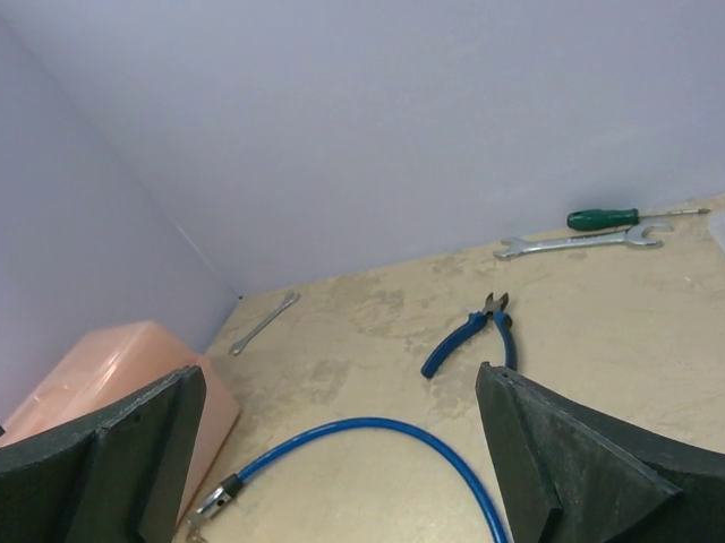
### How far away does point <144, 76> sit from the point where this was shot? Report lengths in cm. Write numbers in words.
seventy-nine centimetres

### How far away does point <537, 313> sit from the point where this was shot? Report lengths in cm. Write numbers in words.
sixty-one centimetres

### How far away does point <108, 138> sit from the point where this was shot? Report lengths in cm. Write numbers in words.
ninety-one centimetres

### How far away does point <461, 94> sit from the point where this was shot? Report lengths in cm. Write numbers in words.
sixty-four centimetres

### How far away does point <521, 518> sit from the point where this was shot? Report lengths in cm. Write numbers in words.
eleven centimetres

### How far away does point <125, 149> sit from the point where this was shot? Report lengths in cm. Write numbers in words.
ninety-two centimetres

